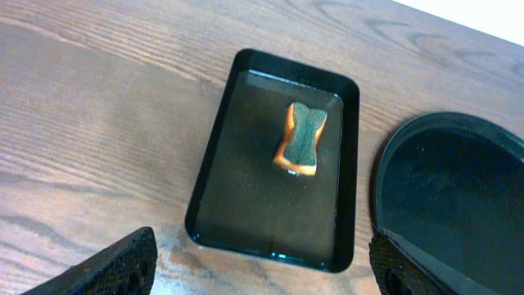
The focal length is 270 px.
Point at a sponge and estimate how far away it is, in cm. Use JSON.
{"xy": [295, 156], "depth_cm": 33.4}
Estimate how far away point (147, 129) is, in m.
0.340
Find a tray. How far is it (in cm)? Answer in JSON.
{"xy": [268, 213], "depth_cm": 32.8}
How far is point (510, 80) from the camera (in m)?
0.533
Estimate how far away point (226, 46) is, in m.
0.419
